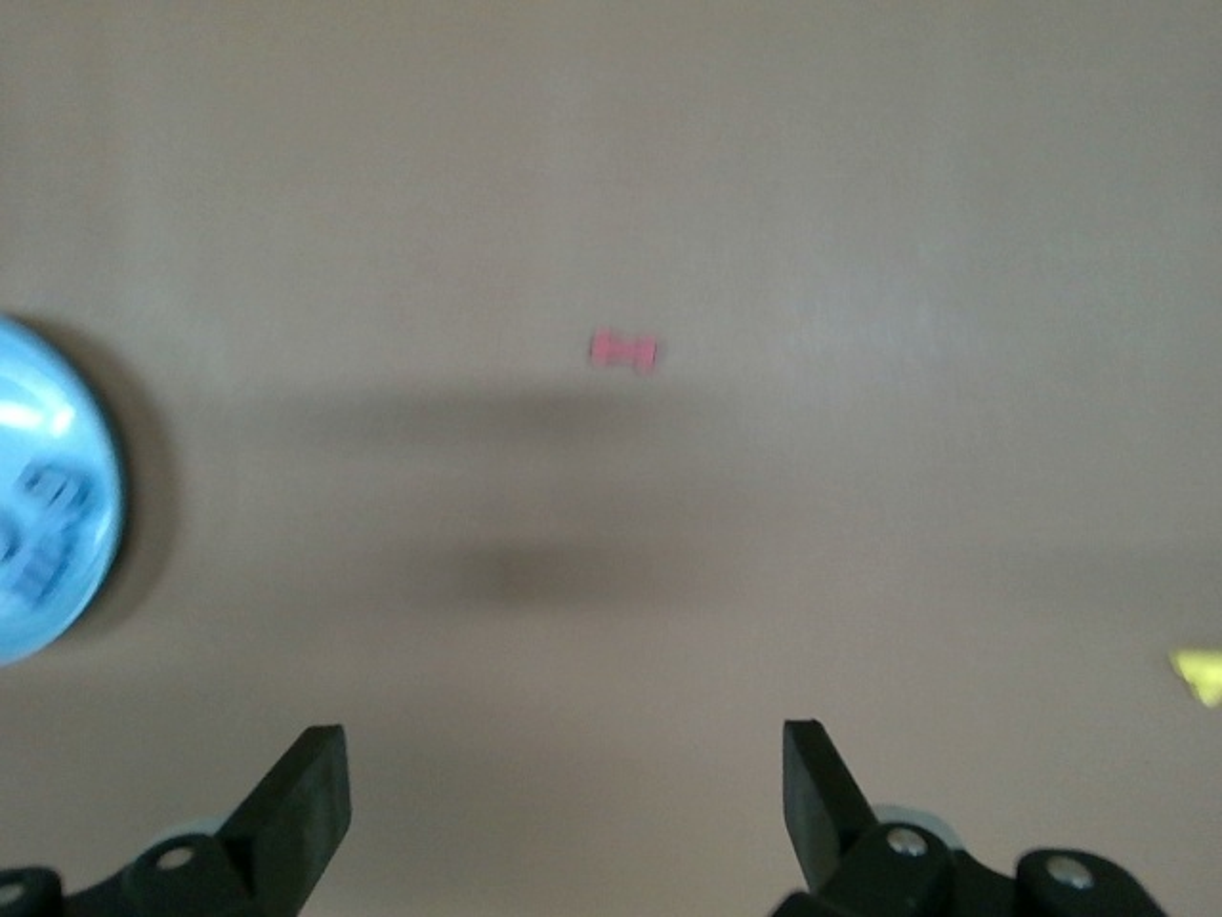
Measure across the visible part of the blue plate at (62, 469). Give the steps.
True size: about 15.0 cm
Opposite edges: (62, 358), (62, 633)
Size in pixels = 633 - 358 = 275 px
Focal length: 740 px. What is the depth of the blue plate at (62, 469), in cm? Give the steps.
Distance = focal length * true size / size in pixels = 740 * 15.0 / 275 = 40.4 cm
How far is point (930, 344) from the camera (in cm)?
35.9
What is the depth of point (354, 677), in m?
0.40
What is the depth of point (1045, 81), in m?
0.34
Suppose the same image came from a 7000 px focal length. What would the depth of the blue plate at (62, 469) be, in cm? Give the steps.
Distance = focal length * true size / size in pixels = 7000 * 15.0 / 275 = 381.8 cm
